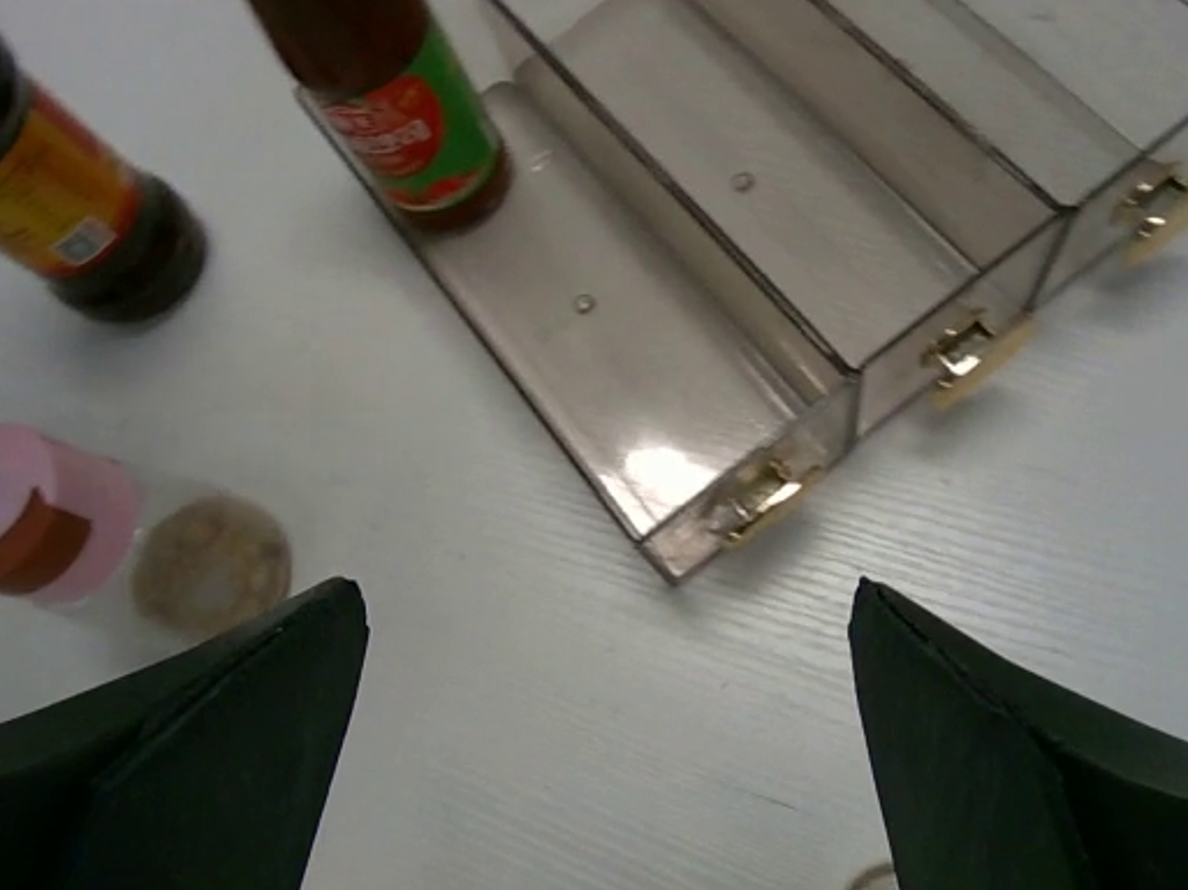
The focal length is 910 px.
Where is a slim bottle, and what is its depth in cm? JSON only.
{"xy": [336, 1], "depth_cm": 26.2}
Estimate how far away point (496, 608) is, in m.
0.325
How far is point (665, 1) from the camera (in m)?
0.382
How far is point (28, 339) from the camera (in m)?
0.394
